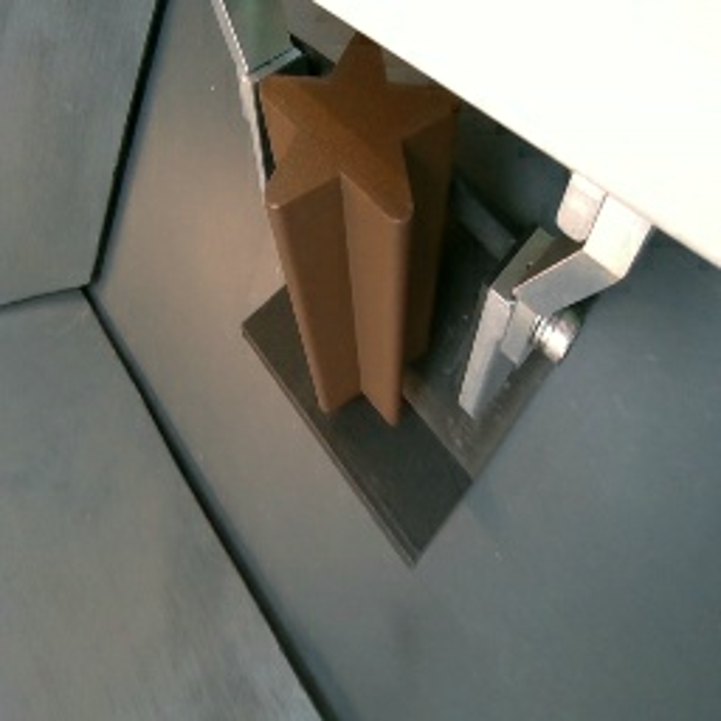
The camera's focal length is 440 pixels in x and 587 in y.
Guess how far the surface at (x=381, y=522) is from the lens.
188 mm

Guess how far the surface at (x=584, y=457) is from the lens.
177 mm

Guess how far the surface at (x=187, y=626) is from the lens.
272 mm

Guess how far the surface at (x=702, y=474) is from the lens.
156 mm

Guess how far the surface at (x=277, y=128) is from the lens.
121 mm

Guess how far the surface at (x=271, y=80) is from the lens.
119 mm

